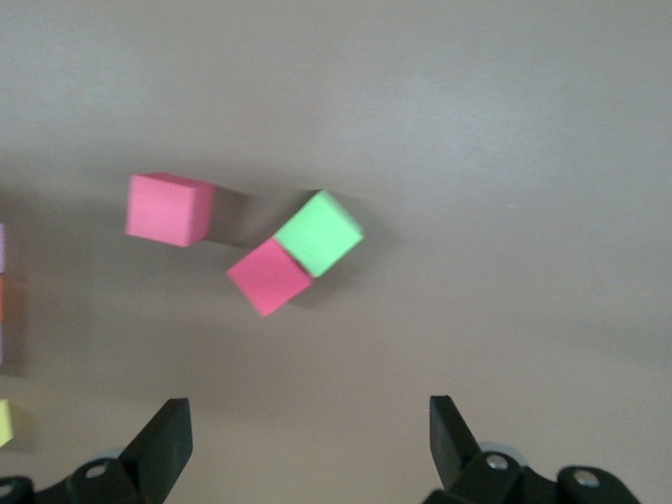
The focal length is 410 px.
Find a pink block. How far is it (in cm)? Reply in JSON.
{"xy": [267, 275], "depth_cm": 39.3}
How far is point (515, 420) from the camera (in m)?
0.482
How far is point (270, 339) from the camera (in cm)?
47.7
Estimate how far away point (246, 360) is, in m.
0.485
